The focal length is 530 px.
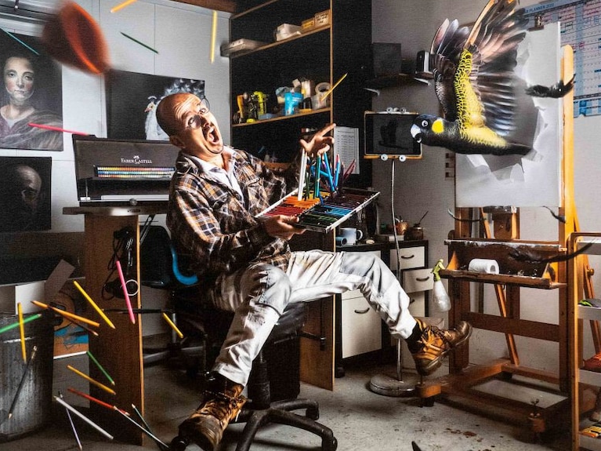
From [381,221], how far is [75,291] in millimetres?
1751

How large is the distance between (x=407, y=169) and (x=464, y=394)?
1.30 metres

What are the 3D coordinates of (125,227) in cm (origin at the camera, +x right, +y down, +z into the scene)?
(-64, 1, 192)

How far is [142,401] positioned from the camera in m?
1.93

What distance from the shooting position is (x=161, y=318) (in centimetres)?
342

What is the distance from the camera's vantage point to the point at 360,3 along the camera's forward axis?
3093 millimetres

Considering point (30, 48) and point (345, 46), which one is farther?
point (345, 46)

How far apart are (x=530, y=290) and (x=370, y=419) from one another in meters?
1.03

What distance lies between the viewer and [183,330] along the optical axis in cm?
310

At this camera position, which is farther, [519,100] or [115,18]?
[115,18]

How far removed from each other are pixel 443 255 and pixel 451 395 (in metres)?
0.79

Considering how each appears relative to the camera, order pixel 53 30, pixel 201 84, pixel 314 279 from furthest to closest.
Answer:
pixel 201 84 > pixel 53 30 > pixel 314 279

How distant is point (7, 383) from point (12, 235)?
1.22 meters

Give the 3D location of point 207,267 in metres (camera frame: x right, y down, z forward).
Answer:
(-0.32, 0.14, 1.81)

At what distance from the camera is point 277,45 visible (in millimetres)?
3341

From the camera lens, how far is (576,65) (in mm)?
2263

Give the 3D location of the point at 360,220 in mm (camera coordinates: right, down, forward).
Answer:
(320, -29, 2816)

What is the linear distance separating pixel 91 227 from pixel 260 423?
0.99 m

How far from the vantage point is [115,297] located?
1990mm

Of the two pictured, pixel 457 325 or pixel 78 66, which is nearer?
pixel 457 325

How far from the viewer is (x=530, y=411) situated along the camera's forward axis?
2.00 metres

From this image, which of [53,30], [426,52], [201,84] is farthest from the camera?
[201,84]

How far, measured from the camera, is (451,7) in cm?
275
